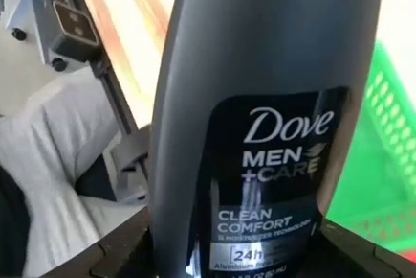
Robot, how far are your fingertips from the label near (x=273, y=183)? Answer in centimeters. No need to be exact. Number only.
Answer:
5
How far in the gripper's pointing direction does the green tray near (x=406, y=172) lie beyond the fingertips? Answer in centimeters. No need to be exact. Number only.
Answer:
8
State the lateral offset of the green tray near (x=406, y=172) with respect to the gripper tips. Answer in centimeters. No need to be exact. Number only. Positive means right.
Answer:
+12
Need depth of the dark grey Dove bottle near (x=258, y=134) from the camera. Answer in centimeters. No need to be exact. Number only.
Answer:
6
